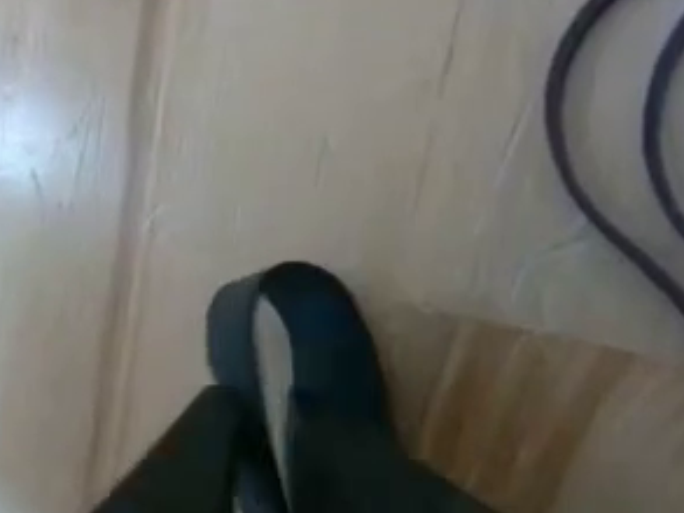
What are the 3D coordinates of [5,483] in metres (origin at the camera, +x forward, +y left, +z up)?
(0.154, 0.074, -0.050)

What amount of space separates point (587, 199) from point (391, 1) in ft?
0.14

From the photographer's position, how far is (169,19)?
14.1cm

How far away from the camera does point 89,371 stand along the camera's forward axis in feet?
0.47

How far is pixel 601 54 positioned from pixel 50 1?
0.11 meters

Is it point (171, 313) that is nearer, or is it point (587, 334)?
point (587, 334)

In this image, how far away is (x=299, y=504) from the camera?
0.311 feet

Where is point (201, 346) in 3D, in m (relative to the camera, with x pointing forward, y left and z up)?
(0.133, 0.025, -0.016)

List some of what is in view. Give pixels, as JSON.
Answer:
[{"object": "black band", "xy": [306, 339]}]

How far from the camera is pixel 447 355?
0.375ft

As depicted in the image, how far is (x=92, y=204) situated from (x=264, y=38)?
4.8cm

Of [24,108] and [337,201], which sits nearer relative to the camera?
[337,201]

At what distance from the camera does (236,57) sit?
134mm

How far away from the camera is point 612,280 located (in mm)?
106

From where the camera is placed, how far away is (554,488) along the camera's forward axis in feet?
0.35

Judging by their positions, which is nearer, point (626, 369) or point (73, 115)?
point (626, 369)

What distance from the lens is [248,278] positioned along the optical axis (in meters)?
0.12
